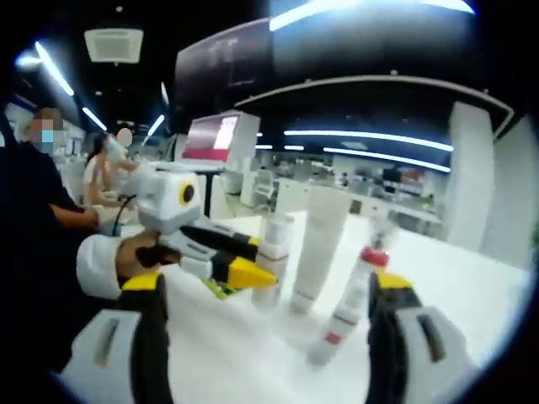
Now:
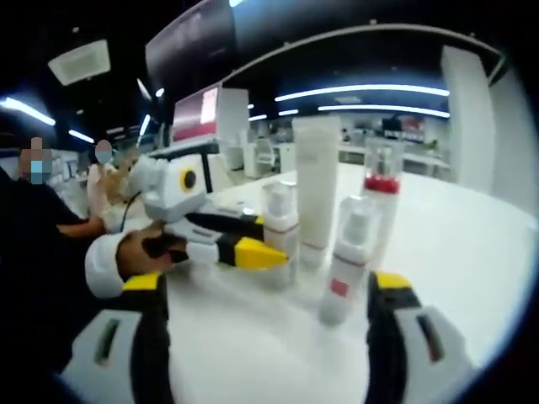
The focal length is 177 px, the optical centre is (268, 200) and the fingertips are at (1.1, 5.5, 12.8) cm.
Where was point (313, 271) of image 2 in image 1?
[304, 316]
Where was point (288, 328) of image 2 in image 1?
[277, 359]
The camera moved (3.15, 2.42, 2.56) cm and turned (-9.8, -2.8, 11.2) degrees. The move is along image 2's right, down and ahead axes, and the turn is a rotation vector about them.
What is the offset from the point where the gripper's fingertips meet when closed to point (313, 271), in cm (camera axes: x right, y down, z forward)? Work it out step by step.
In image 1: (304, 316)
Lens distortion: too large to triangulate
Depth by eye ≈ 22.2 cm
Right of the camera ≈ 6.2 cm
Down from the camera ≈ 9.8 cm
Offset = (right, down, depth) - fingertips = (6.2, 9.8, 22.2) - (1.1, 5.5, 12.8) = (5.1, 4.3, 9.4) cm
Between the fingers? no
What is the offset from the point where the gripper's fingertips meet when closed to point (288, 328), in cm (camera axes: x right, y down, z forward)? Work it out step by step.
In image 1: (277, 359)
Lens distortion: too large to triangulate
Depth by eye ≈ 14.3 cm
Right of the camera ≈ 2.0 cm
Down from the camera ≈ 13.0 cm
Offset = (right, down, depth) - fingertips = (2.0, 13.0, 14.3) - (1.1, 5.5, 12.8) = (0.9, 7.5, 1.5) cm
Between the fingers? no
